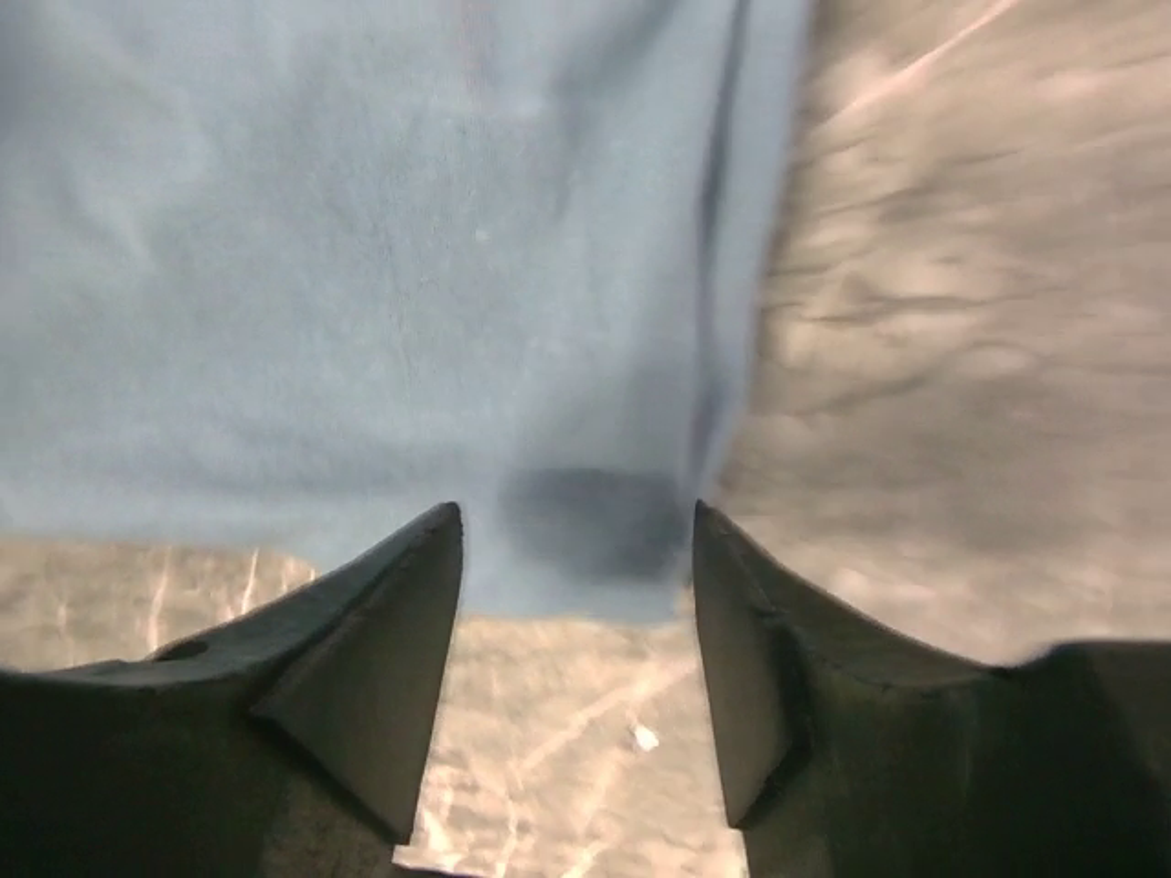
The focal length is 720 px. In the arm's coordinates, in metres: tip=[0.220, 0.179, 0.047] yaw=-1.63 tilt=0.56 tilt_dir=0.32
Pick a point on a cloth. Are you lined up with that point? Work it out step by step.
Cloth: pixel (355, 264)
Going straight down, the gripper lands at: (595, 488)
Error right in the picture ≈ -0.048 m
Error up in the picture ≈ 0.050 m
Picture right, in the arm's axes = (cos(yaw), sin(yaw)) = (cos(-1.63), sin(-1.63)) = (-0.059, -0.998)
Picture up, in the arm's axes = (-sin(yaw), cos(yaw)) = (0.998, -0.059)
Move = error right × picture right + error up × picture up = -0.048 × (-0.059, -0.998) + 0.050 × (0.998, -0.059) = (0.053, 0.045) m
Target = tip + move = (0.220, 0.179) + (0.053, 0.045) = (0.273, 0.224) m
Length of the move = √(0.053² + 0.045²) = 0.070 m
Lined up (within 0.02 m)? 0.070 ≥ 0.02, so no
